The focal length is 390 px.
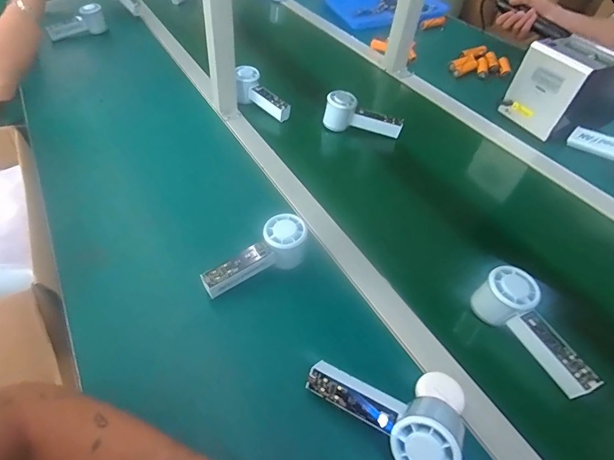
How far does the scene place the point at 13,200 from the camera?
0.640 m

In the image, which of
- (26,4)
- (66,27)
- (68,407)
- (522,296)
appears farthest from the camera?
(66,27)

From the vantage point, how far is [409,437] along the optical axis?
355mm

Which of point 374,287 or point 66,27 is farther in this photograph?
point 66,27

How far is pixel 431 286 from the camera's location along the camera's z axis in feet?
3.865

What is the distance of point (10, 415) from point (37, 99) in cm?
73.2

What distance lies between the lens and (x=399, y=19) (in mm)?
888

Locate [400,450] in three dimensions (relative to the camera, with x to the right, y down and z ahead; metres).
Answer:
(0.083, 0.200, 0.359)

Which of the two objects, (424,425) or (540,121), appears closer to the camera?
(424,425)

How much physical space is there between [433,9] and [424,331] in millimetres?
1019

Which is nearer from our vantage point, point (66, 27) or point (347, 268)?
point (347, 268)

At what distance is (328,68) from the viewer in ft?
3.885

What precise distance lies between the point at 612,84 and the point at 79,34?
121.9 cm

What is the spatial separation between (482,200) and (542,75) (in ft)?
1.047

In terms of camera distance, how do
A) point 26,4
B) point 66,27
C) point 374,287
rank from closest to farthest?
point 374,287, point 26,4, point 66,27

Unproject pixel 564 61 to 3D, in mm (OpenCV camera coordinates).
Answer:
(435, -287, 703)

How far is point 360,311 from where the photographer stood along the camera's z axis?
0.552 m

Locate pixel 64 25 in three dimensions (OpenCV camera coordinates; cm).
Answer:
(-65.6, -55.4, 98.6)

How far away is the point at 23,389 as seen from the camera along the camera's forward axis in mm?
341

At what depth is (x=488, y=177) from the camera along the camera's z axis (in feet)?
3.074

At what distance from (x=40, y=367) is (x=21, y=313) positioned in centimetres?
6.8

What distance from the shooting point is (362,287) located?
1.869ft

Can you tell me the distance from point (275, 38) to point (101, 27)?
1.801 ft
